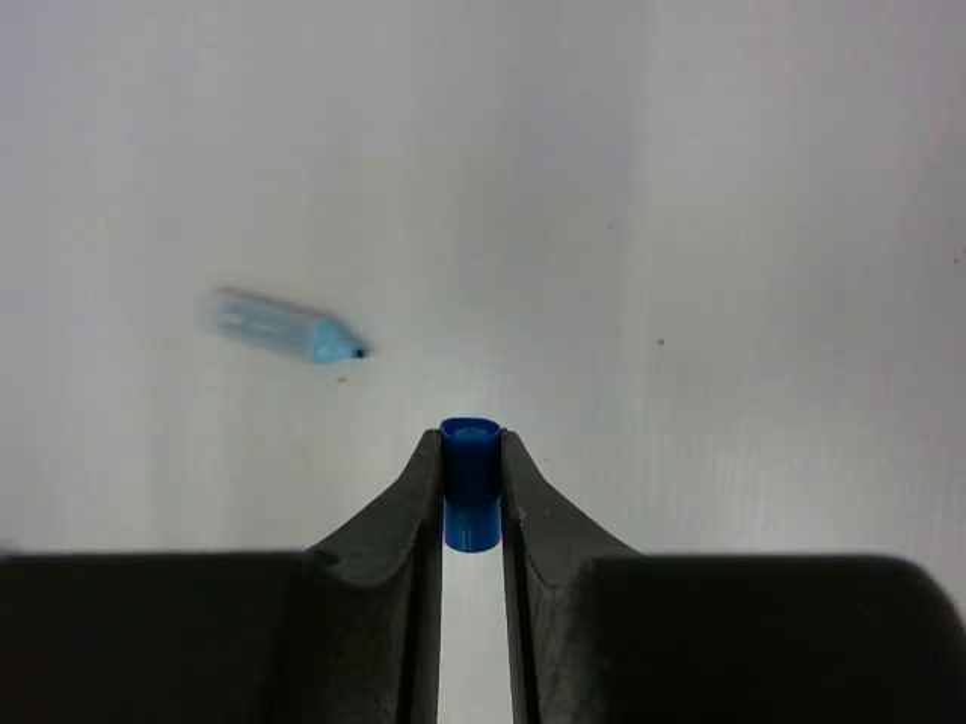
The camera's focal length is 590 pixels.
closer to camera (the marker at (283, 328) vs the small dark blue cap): small dark blue cap
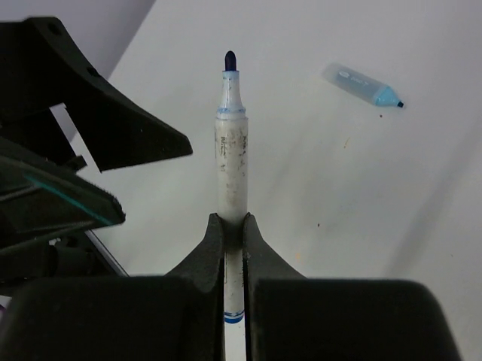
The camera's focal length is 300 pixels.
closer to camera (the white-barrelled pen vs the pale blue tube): white-barrelled pen
